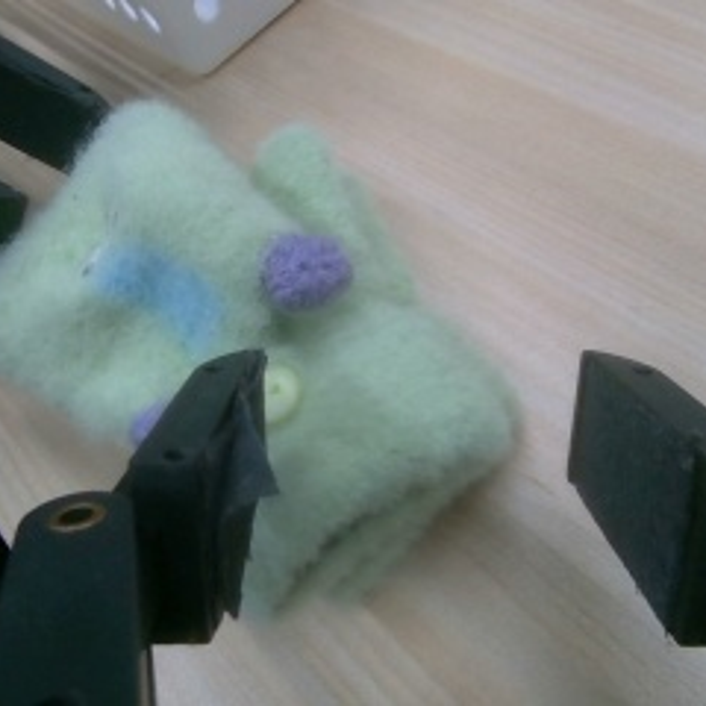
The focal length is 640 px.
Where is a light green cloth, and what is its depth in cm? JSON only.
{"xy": [398, 430], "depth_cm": 12.3}
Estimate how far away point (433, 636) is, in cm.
12.6
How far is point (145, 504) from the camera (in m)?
0.067
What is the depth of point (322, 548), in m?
0.128
